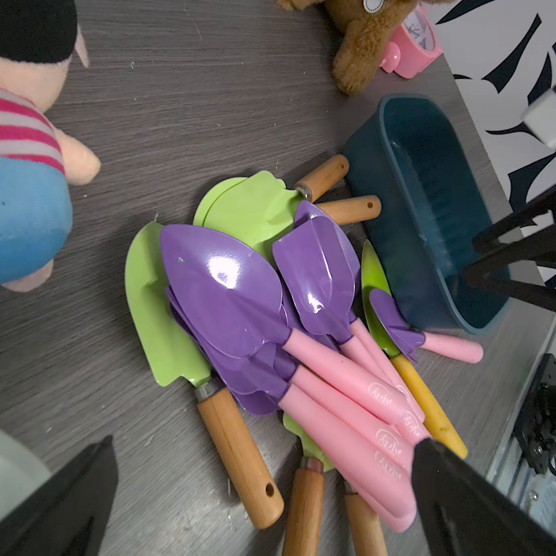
the yellow handle at 438,424 forward offset from the jaw tips along the approach axis: 14.5 centimetres
required lateral move for the yellow handle at 438,424: right
